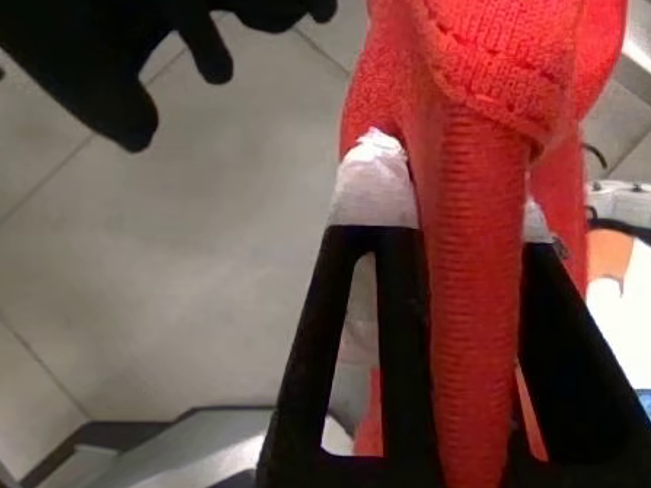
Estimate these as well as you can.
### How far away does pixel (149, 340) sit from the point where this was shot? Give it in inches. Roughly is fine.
51 inches

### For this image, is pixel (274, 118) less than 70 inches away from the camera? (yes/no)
yes

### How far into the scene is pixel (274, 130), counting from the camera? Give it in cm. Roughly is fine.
138 centimetres

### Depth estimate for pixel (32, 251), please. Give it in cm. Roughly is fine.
137 centimetres

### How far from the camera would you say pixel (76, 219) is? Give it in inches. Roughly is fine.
54 inches

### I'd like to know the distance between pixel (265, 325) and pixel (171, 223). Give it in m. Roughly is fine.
0.21 metres

